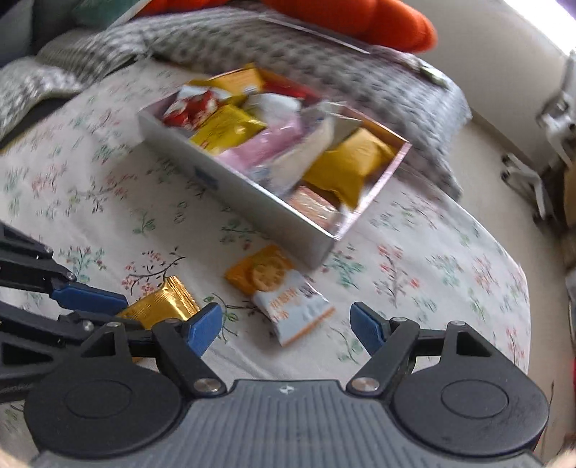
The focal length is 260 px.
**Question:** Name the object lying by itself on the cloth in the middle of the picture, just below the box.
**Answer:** An orange-and-white snack packet

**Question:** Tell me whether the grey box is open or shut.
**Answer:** Open at the top

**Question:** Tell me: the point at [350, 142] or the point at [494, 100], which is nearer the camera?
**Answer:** The point at [350, 142]

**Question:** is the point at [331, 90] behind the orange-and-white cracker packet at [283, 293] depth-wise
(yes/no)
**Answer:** Yes

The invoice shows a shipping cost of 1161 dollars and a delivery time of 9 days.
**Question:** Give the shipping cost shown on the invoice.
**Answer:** The shipping cost is 1161 dollars.

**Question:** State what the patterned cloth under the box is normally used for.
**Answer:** It is normally used to cover and protect a table.

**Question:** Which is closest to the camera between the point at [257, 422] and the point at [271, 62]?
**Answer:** The point at [257, 422]

